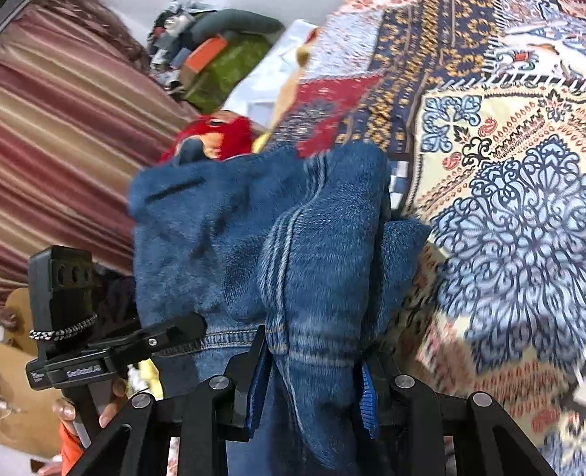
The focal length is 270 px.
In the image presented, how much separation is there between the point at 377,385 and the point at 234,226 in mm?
116

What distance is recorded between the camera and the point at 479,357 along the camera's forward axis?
91mm

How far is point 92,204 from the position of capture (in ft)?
4.11

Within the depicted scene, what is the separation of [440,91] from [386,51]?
0.18m

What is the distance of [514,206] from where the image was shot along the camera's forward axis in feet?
0.34

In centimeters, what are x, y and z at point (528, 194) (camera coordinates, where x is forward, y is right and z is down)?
(9.7, 12.1, -2.6)

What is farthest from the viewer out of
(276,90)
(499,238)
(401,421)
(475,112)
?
(276,90)

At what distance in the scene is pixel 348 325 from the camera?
0.09 meters

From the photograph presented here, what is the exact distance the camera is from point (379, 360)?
0.279ft

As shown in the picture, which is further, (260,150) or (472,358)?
(260,150)

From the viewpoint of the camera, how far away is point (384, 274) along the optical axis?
105 mm

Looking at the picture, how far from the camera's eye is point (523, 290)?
0.08 metres

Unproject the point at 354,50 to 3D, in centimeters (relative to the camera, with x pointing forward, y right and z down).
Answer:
(30.9, 8.3, -27.5)

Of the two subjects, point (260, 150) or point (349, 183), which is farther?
point (260, 150)

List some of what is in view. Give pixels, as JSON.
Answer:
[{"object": "striped curtain", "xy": [42, 142]}, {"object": "jeans", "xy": [289, 246]}]

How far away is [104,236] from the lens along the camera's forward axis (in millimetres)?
1368

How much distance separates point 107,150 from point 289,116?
1.42 metres

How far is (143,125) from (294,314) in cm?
170.3
